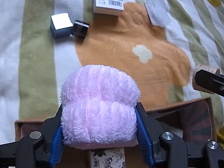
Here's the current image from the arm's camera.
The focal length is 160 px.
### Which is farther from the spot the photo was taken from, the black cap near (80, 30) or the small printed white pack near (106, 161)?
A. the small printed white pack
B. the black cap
B. the black cap

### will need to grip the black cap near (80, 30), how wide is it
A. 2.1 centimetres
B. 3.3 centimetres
B. 3.3 centimetres

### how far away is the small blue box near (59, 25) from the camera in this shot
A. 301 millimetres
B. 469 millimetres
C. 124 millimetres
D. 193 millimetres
A. 301 millimetres

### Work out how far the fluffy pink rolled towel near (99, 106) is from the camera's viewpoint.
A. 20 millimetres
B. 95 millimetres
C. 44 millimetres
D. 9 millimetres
B. 95 millimetres

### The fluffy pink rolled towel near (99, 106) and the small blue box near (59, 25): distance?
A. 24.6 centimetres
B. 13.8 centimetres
A. 24.6 centimetres

